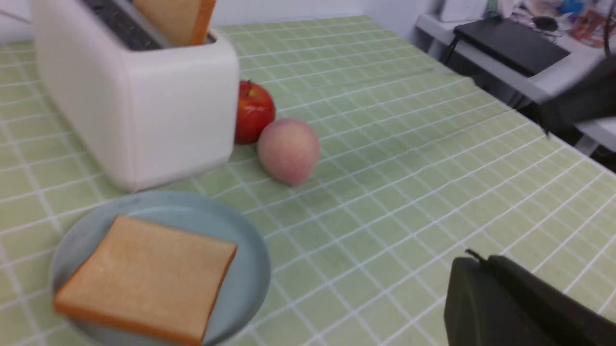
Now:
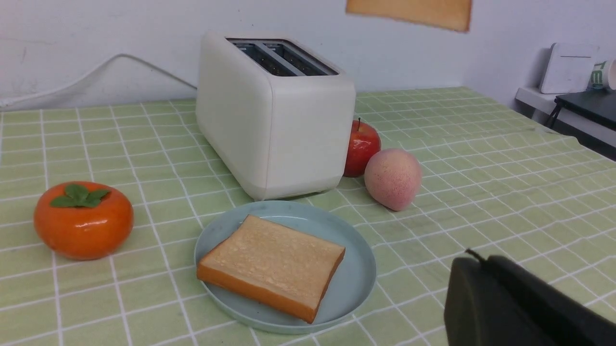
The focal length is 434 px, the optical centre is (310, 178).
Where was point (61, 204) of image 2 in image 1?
out of view
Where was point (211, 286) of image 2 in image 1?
[72, 319]
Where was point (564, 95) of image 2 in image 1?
[462, 25]
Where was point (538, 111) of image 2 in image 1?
[436, 40]
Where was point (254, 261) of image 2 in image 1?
[124, 287]
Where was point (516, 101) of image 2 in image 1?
[416, 29]
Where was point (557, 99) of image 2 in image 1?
[456, 30]
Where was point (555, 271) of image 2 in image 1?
[447, 240]
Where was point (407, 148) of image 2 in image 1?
[306, 101]
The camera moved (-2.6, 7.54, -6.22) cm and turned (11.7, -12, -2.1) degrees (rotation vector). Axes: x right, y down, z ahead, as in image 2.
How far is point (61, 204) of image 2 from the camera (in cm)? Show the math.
Same point in image 1: out of view, so can't triangulate
Depth ≈ 39.1 cm
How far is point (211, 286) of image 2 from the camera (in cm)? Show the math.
Same point in image 1: (72, 319)
Lens distortion: small
Without the rotation = (72, 319) rotated by (-11.7, 12, 2.1) degrees = (159, 400)
Shift in y = 400 - 286 = 114 px
Pixels from centre = 400 - 178 = 222 px
Depth = (focal length · move down - pixels from centre · move ahead) / shift = (434 · 7.54 - 222 · (-6.22)) / 114 = (3272.36 - (-1380.84)) / 114 = 4653.2 / 114 = 40.8 cm
